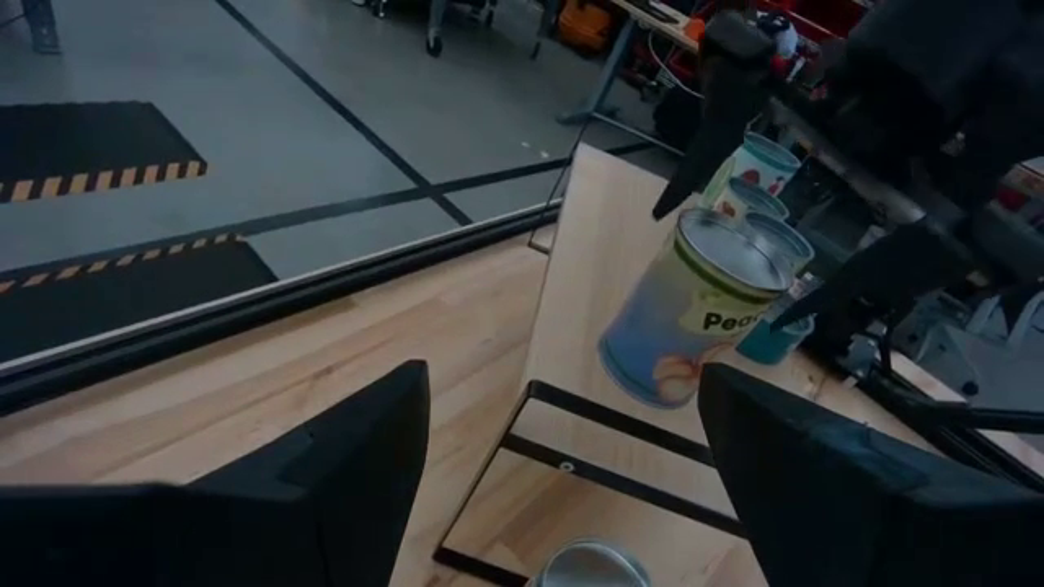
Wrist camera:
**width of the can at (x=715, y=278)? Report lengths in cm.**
I'd put it at 5.6 centimeters.

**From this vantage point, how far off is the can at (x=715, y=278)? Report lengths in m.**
0.254 meters or so.

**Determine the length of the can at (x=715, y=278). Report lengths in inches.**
around 4.3 inches

